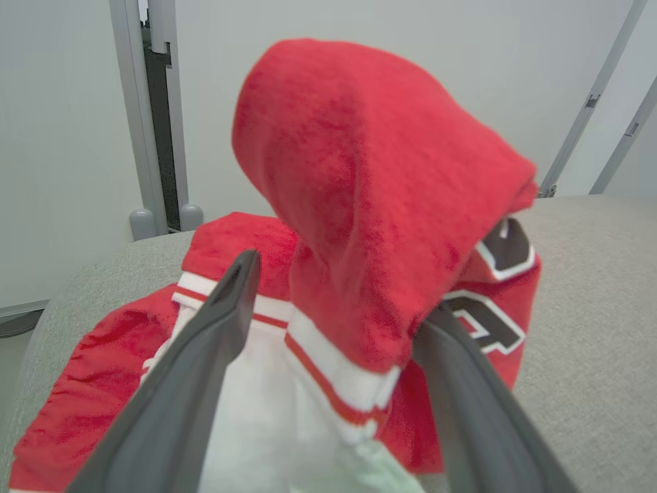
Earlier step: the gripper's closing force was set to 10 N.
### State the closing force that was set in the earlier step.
10 N

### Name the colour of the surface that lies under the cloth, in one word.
Grey

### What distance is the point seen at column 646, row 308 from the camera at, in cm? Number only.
32.0

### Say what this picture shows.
A gripper's two dark grey jaws are around a bunched-up red and white cloth above a grey surface.

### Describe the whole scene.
A red cloth with white bands and dark, white-outlined markings is bunched up between two dark grey gripper jaws. More of the red and white cloth lies spread on a grey, textured surface. Behind it are pale panels with grey metal-looking frames.

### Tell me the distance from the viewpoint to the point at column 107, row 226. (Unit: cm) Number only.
56.8

